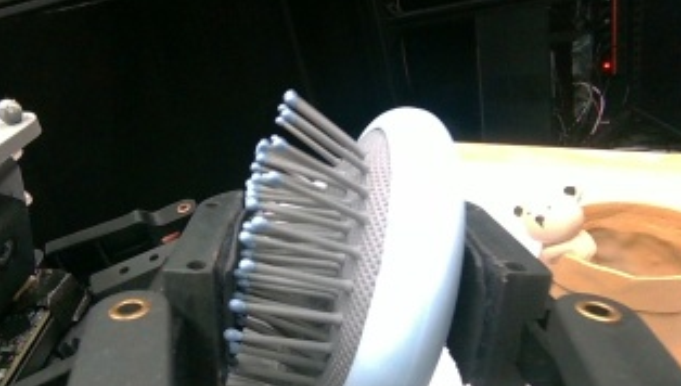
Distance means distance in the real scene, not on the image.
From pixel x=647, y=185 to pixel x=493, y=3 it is 36.0 inches.
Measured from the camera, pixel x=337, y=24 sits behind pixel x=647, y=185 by 41.1 inches.
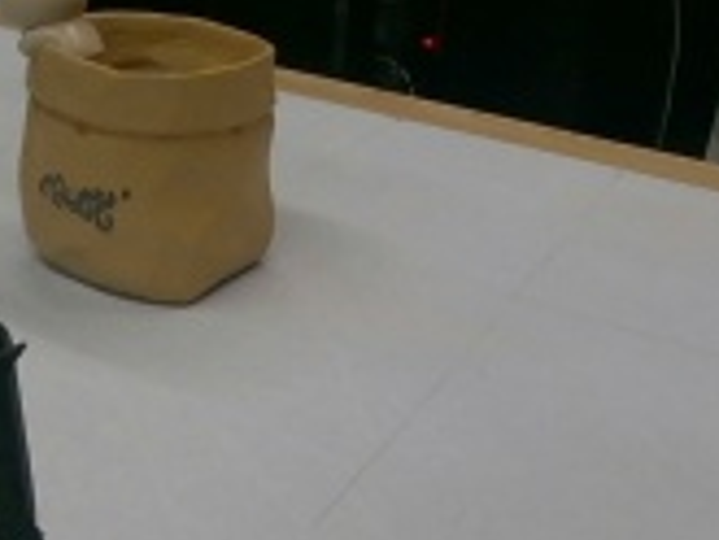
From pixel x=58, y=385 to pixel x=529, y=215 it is 8.3 inches.
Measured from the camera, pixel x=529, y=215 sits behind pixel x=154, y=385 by 4.9 inches.
